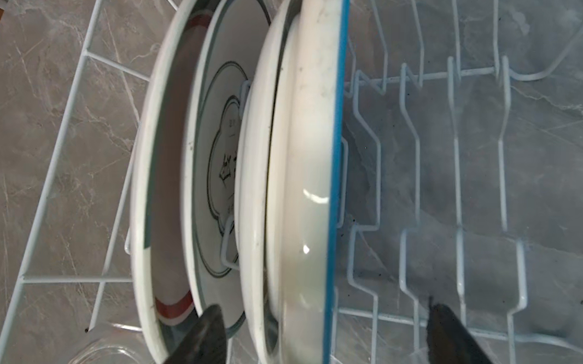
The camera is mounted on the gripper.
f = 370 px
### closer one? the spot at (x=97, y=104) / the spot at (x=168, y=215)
Of the spot at (x=97, y=104) and the spot at (x=168, y=215), the shallower in depth is the spot at (x=168, y=215).

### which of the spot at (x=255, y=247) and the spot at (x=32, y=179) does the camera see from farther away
Of the spot at (x=255, y=247) and the spot at (x=32, y=179), the more distant from the viewpoint is the spot at (x=32, y=179).

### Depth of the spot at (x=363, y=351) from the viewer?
Measured from the camera, the spot at (x=363, y=351) is 0.262 m away.

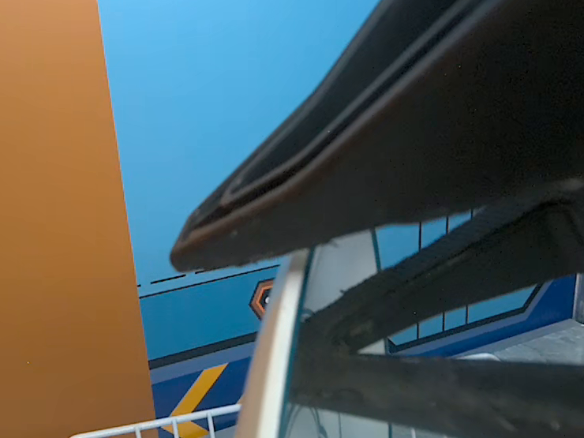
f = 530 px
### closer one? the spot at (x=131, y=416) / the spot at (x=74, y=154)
Of the spot at (x=131, y=416) and the spot at (x=74, y=154), the shallower in depth is the spot at (x=74, y=154).

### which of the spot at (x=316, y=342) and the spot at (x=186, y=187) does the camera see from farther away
Of the spot at (x=316, y=342) and the spot at (x=186, y=187), the more distant from the viewpoint is the spot at (x=186, y=187).

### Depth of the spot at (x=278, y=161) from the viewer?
Measured from the camera, the spot at (x=278, y=161) is 0.090 m away.

